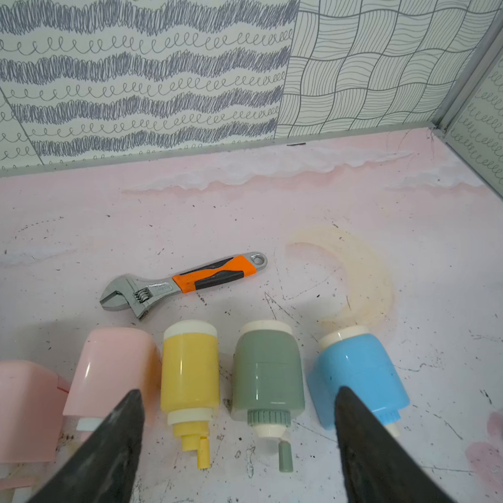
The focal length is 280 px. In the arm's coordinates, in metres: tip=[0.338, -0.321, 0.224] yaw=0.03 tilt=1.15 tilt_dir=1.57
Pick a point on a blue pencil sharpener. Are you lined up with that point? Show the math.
Blue pencil sharpener: at (356, 375)
Where the gripper would land if lowered vertically: (222, 457)
Gap right in the picture ~ 0.102 m
Gap up in the picture ~ 0.045 m
Picture right, in the arm's axes = (cos(yaw), sin(yaw)) = (cos(0.03), sin(0.03)) = (1.000, 0.030)
Picture up, in the arm's axes = (-sin(yaw), cos(yaw)) = (-0.030, 1.000)
Move = gap right * picture right + gap up * picture up = 0.102 * (1.000, 0.030) + 0.045 * (-0.030, 1.000) = (0.101, 0.048) m
New position = tip + move = (0.338, -0.321) + (0.101, 0.048) = (0.439, -0.273) m
Length of the move = sqrt(0.101**2 + 0.048**2) = 0.112 m
Lined up (within 0.02 m)? 0.112 >= 0.02, so no
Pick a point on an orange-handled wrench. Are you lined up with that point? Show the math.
Orange-handled wrench: at (182, 281)
Where the gripper would land if lowered vertically: (222, 457)
Gap right in the picture ~ -0.056 m
Gap up in the picture ~ 0.160 m
Picture right, in the arm's axes = (cos(yaw), sin(yaw)) = (cos(0.03), sin(0.03)) = (1.000, 0.030)
Picture up, in the arm's axes = (-sin(yaw), cos(yaw)) = (-0.030, 1.000)
Move = gap right * picture right + gap up * picture up = -0.056 * (1.000, 0.030) + 0.160 * (-0.030, 1.000) = (-0.061, 0.158) m
New position = tip + move = (0.338, -0.321) + (-0.061, 0.158) = (0.277, -0.163) m
Length of the move = sqrt((-0.061)**2 + 0.158**2) = 0.169 m
Lined up (within 0.02 m)? 0.169 >= 0.02, so no
